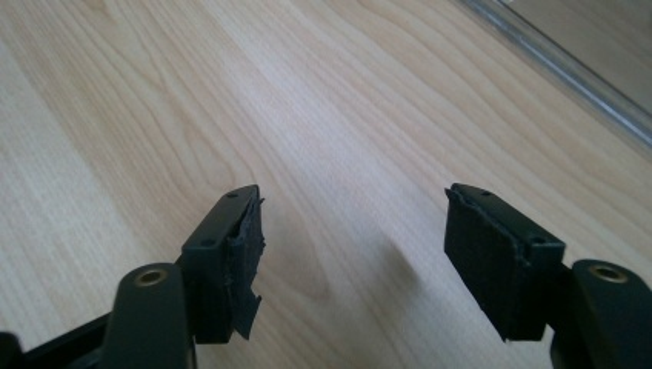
Let me know the depth of the spot at [389, 69]. Measure in centimetres.
about 15.7 centimeters

Would you say the spot at [399, 352] or the spot at [157, 96] is farther from the camera?
the spot at [157, 96]

What distance separates the spot at [229, 46] from the camera (centimetres)?
about 15.0 centimeters

Which is further into the scene, the spot at [159, 139] or the spot at [471, 106]?
the spot at [471, 106]

Camera-to-spot at [146, 159] range (centimetres)?
about 12.3 centimeters

Estimate, in the real 3D scene, the distance from the spot at [157, 96] to the spot at [229, 46]. Measure in centimetres.
about 3.9 centimeters

